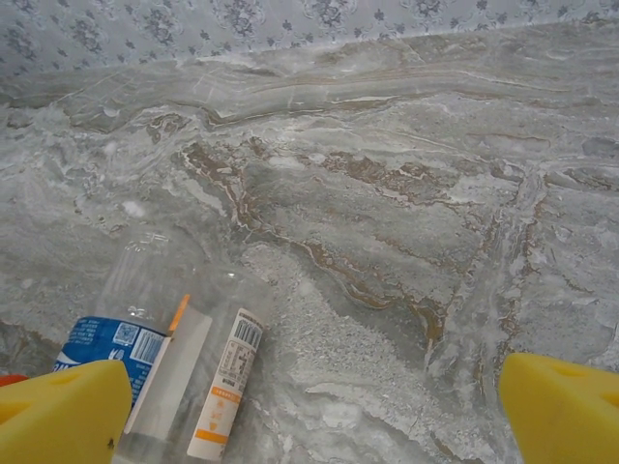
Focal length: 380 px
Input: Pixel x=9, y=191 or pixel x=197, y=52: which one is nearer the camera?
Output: Pretty sure it's pixel x=9, y=191.
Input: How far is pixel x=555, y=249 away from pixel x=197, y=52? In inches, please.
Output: About 19.8 in apart.
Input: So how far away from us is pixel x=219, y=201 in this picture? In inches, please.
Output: The depth is 14.0 in.
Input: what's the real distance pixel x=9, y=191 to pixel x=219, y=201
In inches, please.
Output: Best guess: 10.4 in.
